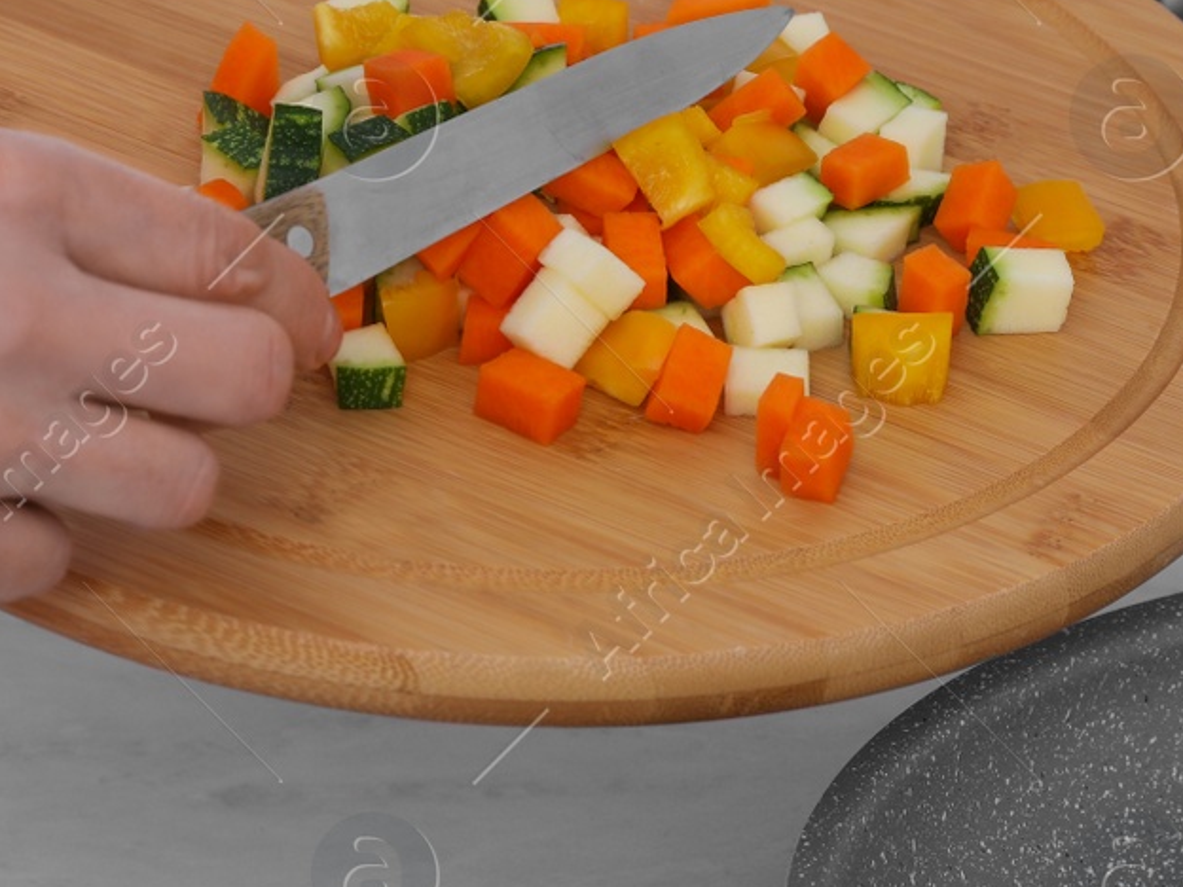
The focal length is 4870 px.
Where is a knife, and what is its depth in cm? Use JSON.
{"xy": [505, 144], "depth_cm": 89.6}
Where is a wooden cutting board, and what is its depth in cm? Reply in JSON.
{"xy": [611, 501], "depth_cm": 86.5}
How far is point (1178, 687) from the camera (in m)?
0.870
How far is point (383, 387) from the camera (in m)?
0.883
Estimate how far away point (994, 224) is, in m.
0.914
